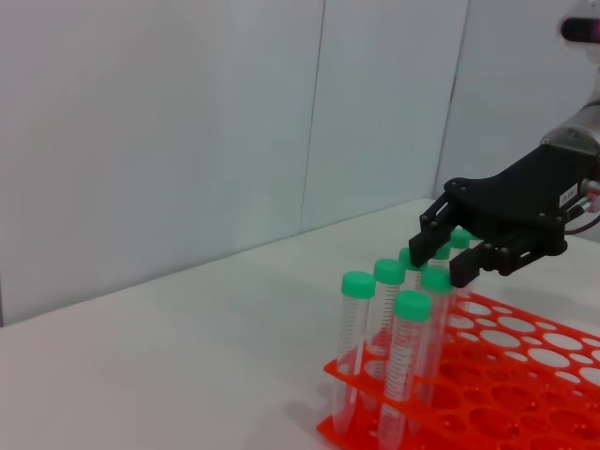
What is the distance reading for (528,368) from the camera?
1.296 ft

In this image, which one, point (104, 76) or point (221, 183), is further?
point (221, 183)

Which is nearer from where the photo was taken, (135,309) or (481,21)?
(135,309)

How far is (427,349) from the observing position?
373 millimetres

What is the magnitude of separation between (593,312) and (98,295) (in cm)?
52.1

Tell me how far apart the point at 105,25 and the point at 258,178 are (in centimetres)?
25.2

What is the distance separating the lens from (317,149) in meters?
0.746

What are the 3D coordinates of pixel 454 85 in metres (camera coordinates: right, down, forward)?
(0.272, -0.241, 0.975)

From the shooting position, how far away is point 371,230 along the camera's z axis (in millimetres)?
816

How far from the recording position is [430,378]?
37.2cm

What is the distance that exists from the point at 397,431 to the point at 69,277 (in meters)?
0.331

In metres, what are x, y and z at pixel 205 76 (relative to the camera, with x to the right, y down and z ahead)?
(-0.088, -0.152, 0.576)

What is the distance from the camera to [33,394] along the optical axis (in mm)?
397

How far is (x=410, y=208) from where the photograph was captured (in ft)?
3.092

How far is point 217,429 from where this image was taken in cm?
38.1

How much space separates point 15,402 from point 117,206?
0.210m

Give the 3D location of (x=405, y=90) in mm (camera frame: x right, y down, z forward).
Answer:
(168, -207, 864)

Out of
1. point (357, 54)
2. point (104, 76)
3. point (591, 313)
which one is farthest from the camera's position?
point (357, 54)

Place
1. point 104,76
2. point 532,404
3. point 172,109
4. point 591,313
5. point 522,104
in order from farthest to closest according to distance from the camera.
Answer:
point 522,104
point 591,313
point 172,109
point 104,76
point 532,404

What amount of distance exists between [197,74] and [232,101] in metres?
0.056

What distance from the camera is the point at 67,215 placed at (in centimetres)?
50.9

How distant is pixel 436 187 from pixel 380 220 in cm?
21.7

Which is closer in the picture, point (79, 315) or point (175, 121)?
point (79, 315)
